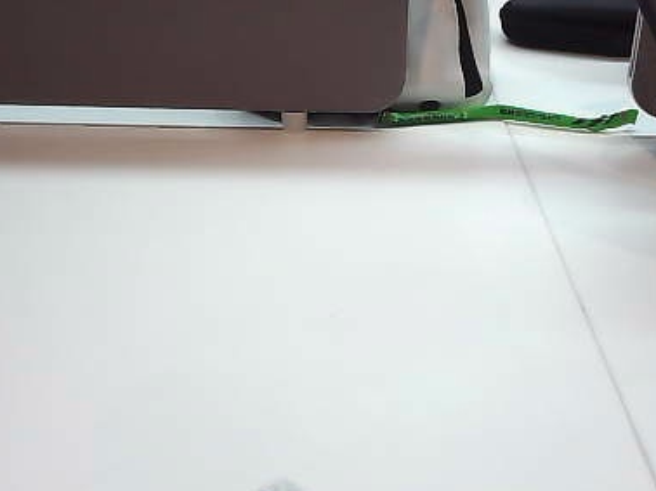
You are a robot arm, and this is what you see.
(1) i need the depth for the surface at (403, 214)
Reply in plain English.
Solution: The surface at (403, 214) sits about 22.4 inches away.
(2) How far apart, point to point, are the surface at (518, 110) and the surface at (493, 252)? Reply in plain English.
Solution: About 11.2 inches.
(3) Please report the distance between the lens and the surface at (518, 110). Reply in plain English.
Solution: That's 29.8 inches.
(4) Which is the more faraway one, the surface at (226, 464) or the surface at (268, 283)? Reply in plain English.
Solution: Farther: the surface at (268, 283)
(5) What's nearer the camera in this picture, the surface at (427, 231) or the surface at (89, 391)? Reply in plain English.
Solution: Going with the surface at (89, 391).
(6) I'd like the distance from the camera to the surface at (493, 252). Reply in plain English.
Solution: I'd say 20.4 inches.
